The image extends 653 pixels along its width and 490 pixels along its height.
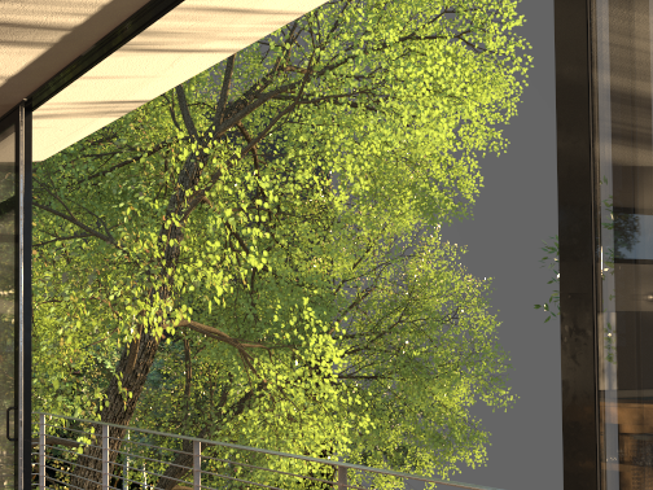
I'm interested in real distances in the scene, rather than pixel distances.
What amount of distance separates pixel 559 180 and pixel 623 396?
41cm

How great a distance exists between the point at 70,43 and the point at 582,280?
119 inches

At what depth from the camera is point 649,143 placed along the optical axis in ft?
6.24

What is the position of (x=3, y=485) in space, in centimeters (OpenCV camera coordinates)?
(-166, 124, 583)

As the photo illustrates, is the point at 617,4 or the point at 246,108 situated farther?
the point at 246,108

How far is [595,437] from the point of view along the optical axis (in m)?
1.98

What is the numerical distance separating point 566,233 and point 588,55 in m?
0.32

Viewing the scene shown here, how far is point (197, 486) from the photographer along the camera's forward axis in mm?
6330

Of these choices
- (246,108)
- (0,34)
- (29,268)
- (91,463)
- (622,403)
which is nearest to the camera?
(622,403)

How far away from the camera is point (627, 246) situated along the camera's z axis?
6.36 feet

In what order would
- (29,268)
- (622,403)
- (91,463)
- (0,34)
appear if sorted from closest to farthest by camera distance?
(622,403) → (0,34) → (29,268) → (91,463)

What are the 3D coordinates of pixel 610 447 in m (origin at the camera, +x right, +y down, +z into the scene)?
(0.49, 0.35, 1.95)

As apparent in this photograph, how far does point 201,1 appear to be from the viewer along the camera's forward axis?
4.19 meters

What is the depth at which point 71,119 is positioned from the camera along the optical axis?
6.55 m

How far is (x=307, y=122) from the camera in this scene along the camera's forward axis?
1309cm

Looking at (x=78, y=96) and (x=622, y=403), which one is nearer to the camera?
(x=622, y=403)

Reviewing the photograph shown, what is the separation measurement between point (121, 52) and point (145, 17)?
659 millimetres

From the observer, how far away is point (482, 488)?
4.01 m

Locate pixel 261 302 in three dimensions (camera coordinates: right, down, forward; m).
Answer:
(-0.86, 0.77, 15.10)

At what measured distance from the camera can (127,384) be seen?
431 inches

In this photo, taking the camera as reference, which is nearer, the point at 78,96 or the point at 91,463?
the point at 78,96

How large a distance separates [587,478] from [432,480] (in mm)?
2321

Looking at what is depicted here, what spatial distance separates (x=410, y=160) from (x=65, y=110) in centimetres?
1017
